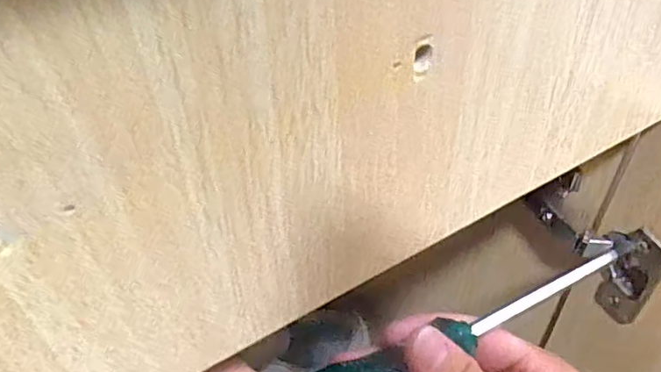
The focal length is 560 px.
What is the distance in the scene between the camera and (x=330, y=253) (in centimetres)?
16.1

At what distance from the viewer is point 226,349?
15.9cm

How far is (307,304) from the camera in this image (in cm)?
16.9

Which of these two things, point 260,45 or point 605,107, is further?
point 605,107

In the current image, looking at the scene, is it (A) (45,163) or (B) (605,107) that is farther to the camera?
(B) (605,107)

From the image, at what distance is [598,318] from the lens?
32.2cm

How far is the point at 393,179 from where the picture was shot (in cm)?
15.5

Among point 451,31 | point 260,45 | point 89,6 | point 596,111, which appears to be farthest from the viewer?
point 596,111

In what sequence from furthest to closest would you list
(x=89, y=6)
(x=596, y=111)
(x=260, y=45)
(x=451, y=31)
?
(x=596, y=111), (x=451, y=31), (x=260, y=45), (x=89, y=6)

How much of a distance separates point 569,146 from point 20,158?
6.76 inches

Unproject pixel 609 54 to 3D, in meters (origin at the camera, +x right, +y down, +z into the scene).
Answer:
(0.089, -0.042, 0.178)

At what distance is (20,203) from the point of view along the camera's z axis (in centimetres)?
10.0

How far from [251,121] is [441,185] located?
74mm

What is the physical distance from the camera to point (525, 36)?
5.87 inches

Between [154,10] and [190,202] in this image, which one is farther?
[190,202]

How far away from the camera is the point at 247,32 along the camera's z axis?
0.104m

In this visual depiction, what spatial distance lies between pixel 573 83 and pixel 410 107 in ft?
0.222

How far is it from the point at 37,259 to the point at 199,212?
0.105 ft

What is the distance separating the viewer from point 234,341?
16.0cm

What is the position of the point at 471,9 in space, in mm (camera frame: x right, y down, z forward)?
(33, -41, 132)

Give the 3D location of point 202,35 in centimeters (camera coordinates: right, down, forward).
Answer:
(-2.2, -2.6, 9.9)

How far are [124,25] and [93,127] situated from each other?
0.019 metres

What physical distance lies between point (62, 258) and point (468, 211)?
12.5cm
